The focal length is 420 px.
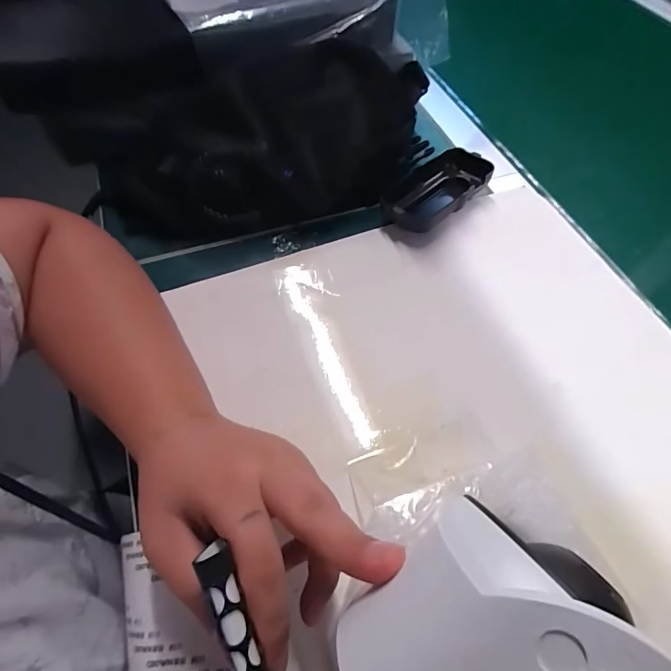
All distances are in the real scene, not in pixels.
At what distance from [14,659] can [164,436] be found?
0.12 meters

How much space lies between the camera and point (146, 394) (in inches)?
9.22

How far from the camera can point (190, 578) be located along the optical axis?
0.17 meters

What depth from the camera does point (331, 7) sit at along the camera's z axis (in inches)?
14.54

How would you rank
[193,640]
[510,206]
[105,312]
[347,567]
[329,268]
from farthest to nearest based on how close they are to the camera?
[510,206]
[329,268]
[105,312]
[193,640]
[347,567]

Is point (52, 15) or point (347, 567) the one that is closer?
point (347, 567)

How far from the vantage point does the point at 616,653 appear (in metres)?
0.10

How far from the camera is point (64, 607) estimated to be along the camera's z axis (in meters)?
0.22

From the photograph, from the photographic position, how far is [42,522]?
0.831ft

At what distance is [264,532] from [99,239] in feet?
0.74

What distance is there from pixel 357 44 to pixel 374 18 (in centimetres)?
3.0

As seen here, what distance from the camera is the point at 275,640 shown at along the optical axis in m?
0.16

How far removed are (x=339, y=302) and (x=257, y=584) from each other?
21.3 cm

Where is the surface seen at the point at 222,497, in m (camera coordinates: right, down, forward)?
(-0.045, 0.065, 0.168)

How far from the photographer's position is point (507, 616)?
10.5 cm

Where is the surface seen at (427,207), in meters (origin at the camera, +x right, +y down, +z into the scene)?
(0.082, -0.114, 0.373)

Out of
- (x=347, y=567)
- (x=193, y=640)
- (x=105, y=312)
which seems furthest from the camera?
(x=105, y=312)

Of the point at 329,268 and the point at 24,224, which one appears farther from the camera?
the point at 329,268

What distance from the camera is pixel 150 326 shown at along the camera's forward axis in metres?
0.26

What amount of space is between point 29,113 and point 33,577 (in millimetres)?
349

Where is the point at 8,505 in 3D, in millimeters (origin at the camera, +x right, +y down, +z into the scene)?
(-178, 93, 229)

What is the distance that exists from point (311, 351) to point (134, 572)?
177 millimetres

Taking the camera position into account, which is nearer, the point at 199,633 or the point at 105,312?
the point at 199,633
